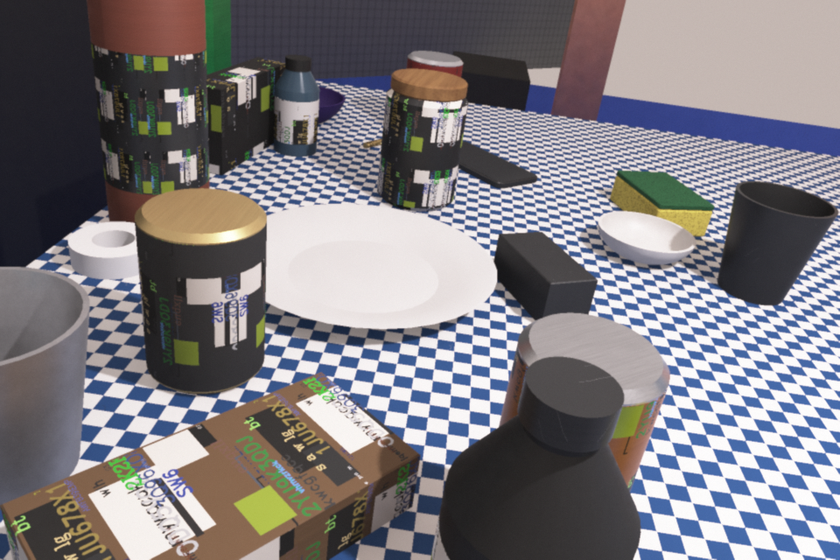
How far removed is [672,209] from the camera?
2.396 ft

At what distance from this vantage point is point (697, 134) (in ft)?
13.780

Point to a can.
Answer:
[202,288]

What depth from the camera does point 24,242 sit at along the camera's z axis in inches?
40.74

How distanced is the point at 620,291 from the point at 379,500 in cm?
35.7

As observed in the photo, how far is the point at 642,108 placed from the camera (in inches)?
183.46

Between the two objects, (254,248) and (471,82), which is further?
(471,82)

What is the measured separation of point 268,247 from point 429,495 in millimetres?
288

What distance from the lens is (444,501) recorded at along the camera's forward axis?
23.0 centimetres

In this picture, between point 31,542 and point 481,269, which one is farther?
point 481,269

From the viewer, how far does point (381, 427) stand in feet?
1.189

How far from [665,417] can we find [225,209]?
316 mm

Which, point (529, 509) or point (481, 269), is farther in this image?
point (481, 269)

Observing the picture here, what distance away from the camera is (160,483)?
1.021 feet

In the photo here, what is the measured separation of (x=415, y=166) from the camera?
0.694 m

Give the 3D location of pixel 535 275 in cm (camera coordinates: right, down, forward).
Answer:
(9.2, -0.4, 54.7)

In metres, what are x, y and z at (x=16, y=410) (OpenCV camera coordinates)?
(-0.178, 0.058, 0.304)

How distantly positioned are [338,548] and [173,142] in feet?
1.237
